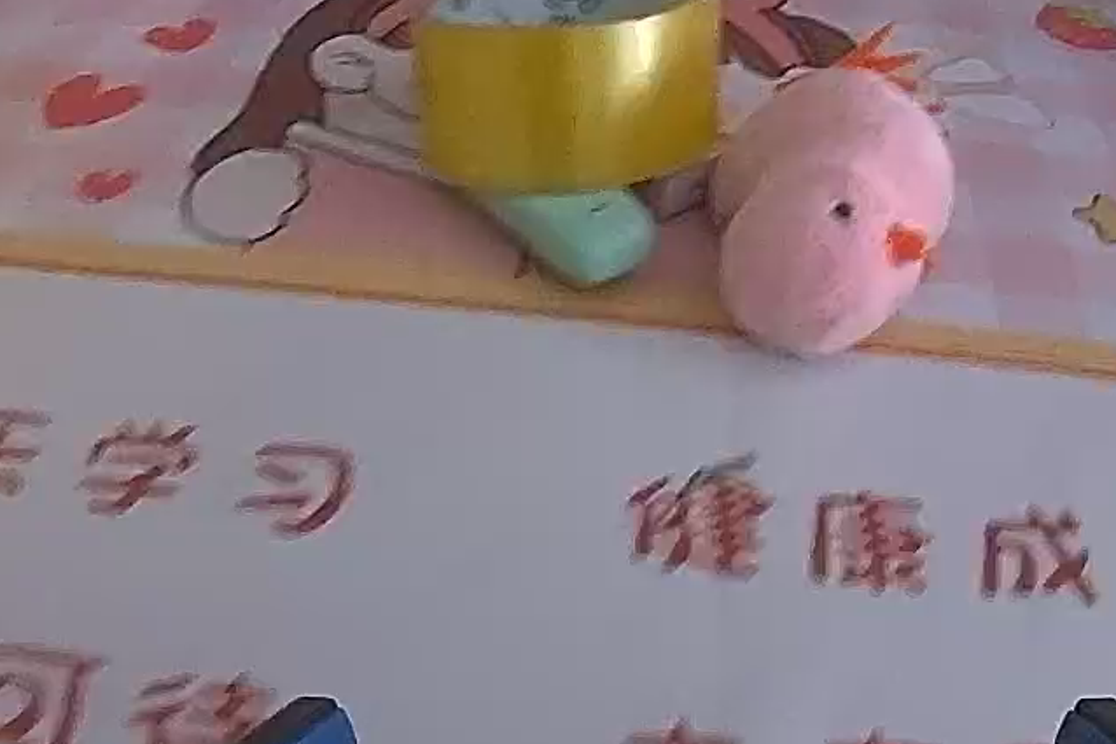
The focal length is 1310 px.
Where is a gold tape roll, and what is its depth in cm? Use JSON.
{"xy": [567, 90], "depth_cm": 31.4}
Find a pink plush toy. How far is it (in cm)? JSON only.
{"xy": [830, 235], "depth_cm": 29.5}
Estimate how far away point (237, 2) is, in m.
0.427
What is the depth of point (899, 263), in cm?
30.1
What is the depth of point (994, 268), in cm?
35.8
